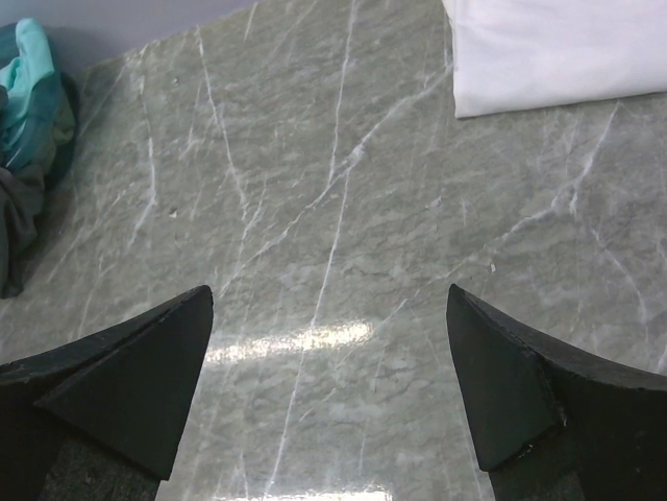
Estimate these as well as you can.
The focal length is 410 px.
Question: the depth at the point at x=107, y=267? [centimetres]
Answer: 49.8

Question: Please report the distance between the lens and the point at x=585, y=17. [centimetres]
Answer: 38.6

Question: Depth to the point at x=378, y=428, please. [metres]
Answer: 0.359

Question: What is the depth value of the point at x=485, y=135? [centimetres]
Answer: 40.8

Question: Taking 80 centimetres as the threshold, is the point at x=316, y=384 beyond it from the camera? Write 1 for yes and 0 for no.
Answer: 0

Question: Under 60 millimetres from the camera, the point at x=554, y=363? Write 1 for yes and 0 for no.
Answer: 0

